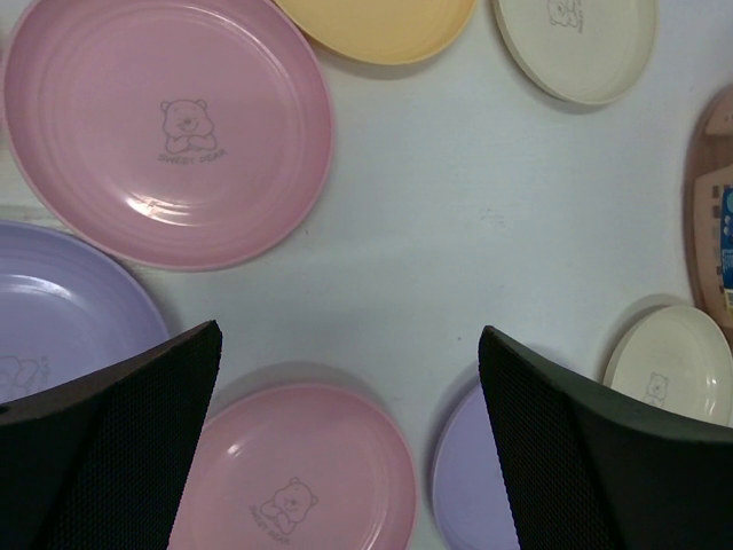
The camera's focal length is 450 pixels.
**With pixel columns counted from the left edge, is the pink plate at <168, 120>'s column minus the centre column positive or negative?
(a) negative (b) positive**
a

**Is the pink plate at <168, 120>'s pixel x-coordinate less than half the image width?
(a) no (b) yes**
b

